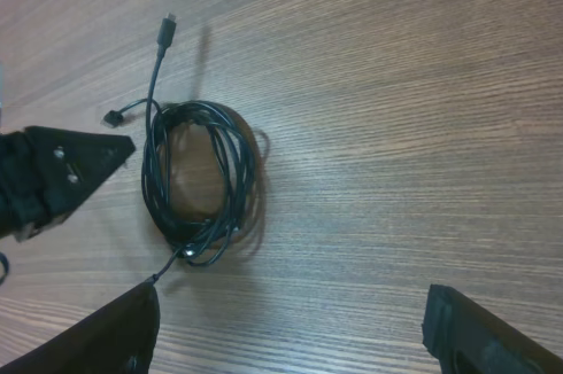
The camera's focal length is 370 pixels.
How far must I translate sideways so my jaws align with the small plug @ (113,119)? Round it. It comes to 8 inches to the left.
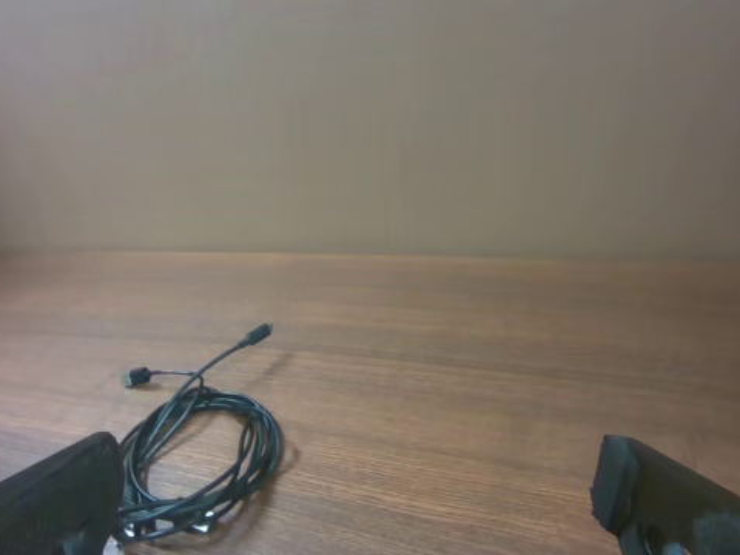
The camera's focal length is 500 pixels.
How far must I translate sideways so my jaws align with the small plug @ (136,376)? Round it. It comes to 8 inches to the left.
